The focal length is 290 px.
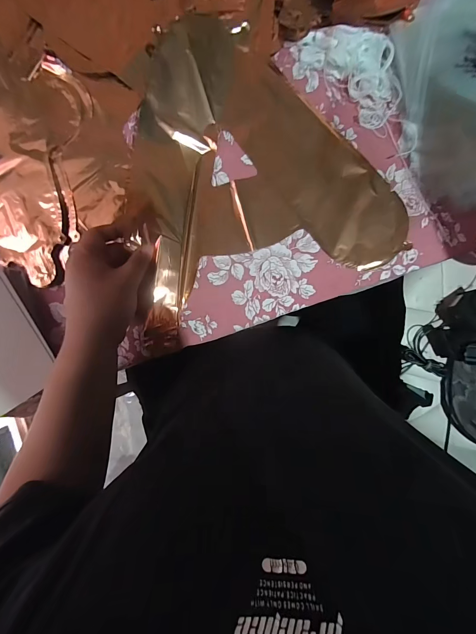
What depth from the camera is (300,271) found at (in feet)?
1.282

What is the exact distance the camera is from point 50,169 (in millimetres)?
405

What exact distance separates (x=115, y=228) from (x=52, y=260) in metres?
0.129

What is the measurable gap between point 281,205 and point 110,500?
14.70 inches

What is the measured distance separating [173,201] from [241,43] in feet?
0.750

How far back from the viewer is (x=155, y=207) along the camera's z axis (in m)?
0.360

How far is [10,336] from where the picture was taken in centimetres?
38.4

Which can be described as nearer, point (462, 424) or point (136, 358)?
point (136, 358)

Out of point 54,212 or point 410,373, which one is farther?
point 410,373

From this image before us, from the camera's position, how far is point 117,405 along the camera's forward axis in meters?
1.275

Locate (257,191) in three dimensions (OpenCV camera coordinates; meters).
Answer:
(0.026, -0.169, 0.389)

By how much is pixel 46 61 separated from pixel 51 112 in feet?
0.237

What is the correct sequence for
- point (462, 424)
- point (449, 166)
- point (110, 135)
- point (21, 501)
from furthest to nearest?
point (462, 424)
point (110, 135)
point (449, 166)
point (21, 501)

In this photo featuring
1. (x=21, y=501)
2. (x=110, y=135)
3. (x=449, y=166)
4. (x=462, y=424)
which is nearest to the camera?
(x=21, y=501)

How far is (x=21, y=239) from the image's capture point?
15.92 inches

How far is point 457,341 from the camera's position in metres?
0.662

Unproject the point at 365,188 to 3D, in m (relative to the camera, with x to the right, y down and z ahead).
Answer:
(0.169, -0.169, 0.381)

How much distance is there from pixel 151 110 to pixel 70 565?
1.489 ft

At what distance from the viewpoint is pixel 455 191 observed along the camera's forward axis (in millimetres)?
370

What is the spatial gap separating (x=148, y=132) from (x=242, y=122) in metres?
0.125

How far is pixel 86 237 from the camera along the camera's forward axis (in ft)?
1.059

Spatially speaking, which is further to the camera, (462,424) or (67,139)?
(462,424)

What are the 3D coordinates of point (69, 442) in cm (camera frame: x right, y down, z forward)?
(-18.3, 13.7, 31.4)
